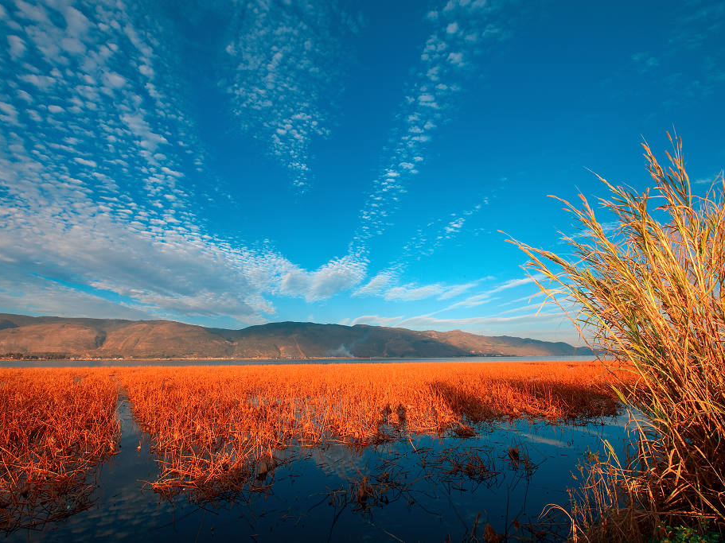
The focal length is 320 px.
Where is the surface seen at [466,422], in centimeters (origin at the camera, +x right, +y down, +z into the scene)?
(327, 471, 985)

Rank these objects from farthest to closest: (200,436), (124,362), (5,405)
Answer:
(124,362) → (5,405) → (200,436)

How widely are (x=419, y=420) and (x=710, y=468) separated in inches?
282

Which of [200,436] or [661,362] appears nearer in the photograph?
[661,362]

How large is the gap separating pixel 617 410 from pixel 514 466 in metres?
7.99

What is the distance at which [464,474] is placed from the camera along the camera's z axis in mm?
6063

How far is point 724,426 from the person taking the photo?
287 cm

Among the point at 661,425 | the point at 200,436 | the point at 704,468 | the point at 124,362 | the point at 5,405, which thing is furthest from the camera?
the point at 124,362

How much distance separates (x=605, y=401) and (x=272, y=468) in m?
12.3

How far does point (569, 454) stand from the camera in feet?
23.1

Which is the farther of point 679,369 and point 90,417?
point 90,417

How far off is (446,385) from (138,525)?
12.1 m

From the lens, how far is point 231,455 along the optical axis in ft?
22.0

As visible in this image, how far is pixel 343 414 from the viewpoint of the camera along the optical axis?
981 cm

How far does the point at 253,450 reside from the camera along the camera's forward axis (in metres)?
7.07

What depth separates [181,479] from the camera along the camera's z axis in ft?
18.4

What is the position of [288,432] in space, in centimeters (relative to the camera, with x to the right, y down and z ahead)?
(-194, 433, 871)

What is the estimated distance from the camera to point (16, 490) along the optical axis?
5.27 metres

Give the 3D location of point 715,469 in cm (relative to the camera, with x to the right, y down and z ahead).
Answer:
(323, 182, 280)

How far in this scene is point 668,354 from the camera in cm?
327

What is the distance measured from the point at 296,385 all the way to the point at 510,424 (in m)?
10.3

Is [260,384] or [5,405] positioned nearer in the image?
[5,405]

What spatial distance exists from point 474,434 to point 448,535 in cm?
491
